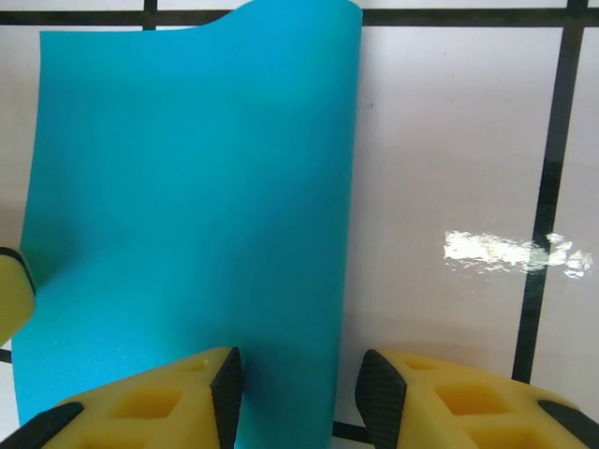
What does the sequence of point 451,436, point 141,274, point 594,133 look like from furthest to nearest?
point 141,274 > point 594,133 > point 451,436

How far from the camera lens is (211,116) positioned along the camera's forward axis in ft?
0.294

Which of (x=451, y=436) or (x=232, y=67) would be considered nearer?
(x=451, y=436)

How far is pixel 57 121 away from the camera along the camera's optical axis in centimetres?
10.2

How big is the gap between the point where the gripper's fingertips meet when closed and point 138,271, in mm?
51

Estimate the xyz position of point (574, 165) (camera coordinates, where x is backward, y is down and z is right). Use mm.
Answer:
(-78, -13, 58)

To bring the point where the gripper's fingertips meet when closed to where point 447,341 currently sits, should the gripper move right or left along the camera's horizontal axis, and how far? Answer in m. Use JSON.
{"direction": "right", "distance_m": 0.032}

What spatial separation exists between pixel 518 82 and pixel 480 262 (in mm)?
40

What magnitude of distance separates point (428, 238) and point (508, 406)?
0.036 metres

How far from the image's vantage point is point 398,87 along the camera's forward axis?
8.4cm

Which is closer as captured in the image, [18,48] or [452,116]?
[452,116]

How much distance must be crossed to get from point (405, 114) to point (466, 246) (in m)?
0.033

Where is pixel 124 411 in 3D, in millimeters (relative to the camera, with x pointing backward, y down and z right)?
(-67, 33, -32)

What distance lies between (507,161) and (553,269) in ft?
0.084

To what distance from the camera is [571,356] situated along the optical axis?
80 millimetres

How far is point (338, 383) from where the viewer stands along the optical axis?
9.2cm

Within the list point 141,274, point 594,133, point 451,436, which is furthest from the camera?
point 141,274

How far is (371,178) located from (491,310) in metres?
0.040

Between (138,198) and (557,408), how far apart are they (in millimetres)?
100

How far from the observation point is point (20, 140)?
10.5 centimetres

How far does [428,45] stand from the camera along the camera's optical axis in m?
0.082

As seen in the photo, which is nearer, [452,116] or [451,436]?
[451,436]

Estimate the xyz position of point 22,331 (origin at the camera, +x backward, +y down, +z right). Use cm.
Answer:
(-10.8, 3.0, -8.1)

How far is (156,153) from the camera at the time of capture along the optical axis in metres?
0.094

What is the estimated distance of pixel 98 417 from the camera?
2.38 inches

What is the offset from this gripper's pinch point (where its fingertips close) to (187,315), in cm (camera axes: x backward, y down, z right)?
(-0.2, -1.2, -3.1)
